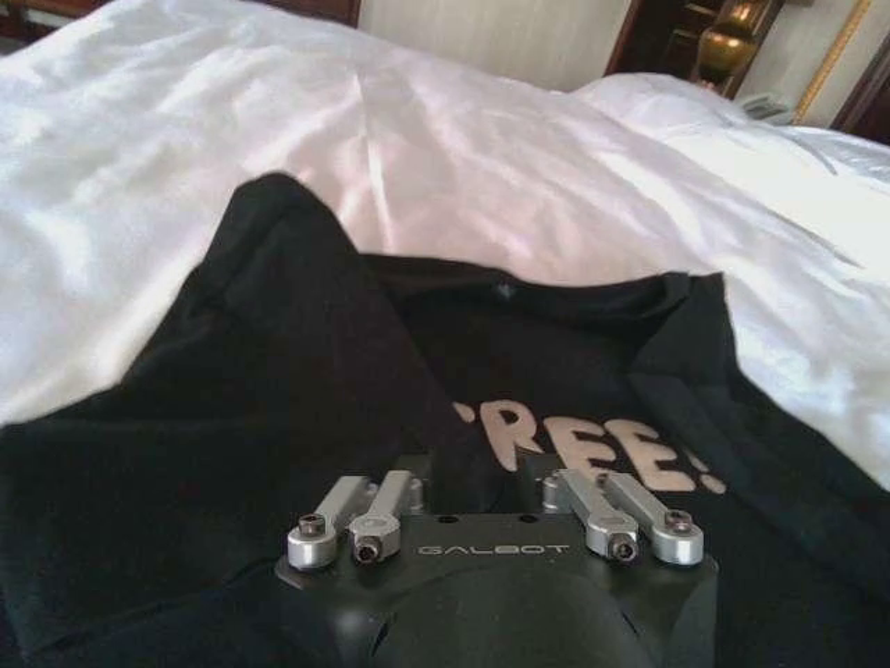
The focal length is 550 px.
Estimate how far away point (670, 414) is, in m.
0.319
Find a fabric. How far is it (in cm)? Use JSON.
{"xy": [153, 105], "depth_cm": 54.7}
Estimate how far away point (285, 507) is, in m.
0.216
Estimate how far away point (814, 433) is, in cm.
34.0
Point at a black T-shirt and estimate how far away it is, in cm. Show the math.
Position in the image: (308, 361)
Edges: (34, 420), (798, 422)
Apparent size = √((798 - 34)² + (422 - 420)²) = 764 px
Physical size ≈ 41.0 cm
Distance = focal length × physical size / apparent size = 550 × 41.0 / 764 = 29.5 cm
